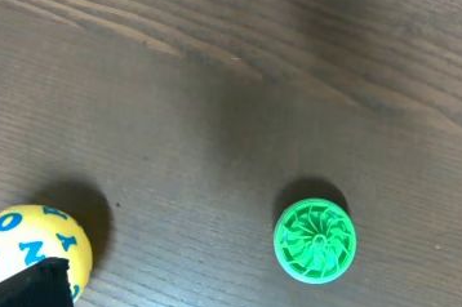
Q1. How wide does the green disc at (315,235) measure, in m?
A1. Approximately 0.050 m.

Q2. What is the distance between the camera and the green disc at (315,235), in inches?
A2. Roughly 10.1 in from the viewpoint.

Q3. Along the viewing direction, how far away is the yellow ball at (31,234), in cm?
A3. Approximately 21.9 cm.

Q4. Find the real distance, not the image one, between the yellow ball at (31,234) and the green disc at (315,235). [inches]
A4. approx 6.3 in

